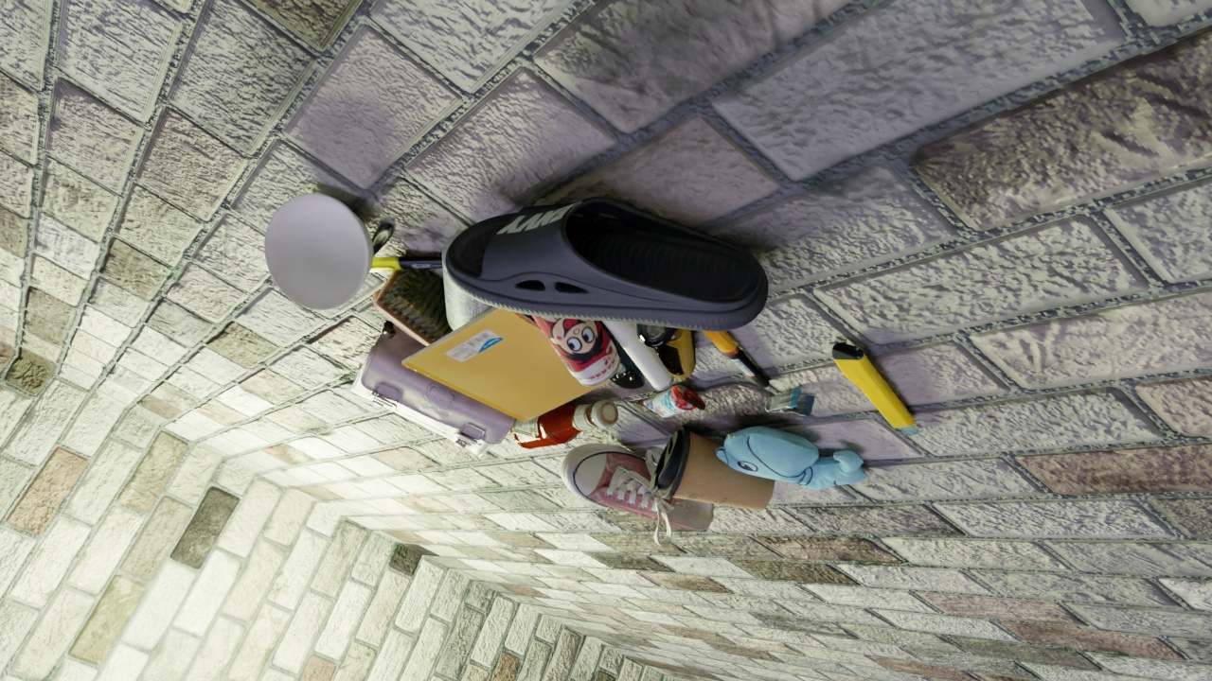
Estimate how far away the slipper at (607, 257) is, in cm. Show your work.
Edges: (442, 255), (769, 286)
Actual size across the view ≈ 26.4 cm
Size in the image = √((769 - 442)² + (286 - 255)²) = 328 px
Focal length ≈ 870 px
Depth = focal length · actual size / size in the image = 870 · 26.4 / 328 = 70.0 cm
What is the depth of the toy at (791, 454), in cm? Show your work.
Edges: (723, 442), (867, 477)
Actual size across the view ≈ 16.9 cm
Size in the image = √((867 - 723)² + (477 - 442)²) = 148 px
Depth = focal length · actual size / size in the image = 870 · 16.9 / 148 = 99.3 cm
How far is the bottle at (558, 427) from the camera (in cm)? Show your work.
Edges: (514, 440), (616, 405)
Actual size across the view ≈ 14.2 cm
Size in the image = √((616 - 514)² + (440 - 405)²) = 108 px
Depth = focal length · actual size / size in the image = 870 · 14.2 / 108 = 114.4 cm
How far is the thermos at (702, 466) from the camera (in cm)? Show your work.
Edges: (661, 454), (766, 507)
Actual size across the view ≈ 14.6 cm
Size in the image = √((766 - 661)² + (507 - 454)²) = 118 px
Depth = focal length · actual size / size in the image = 870 · 14.6 / 118 = 107.6 cm
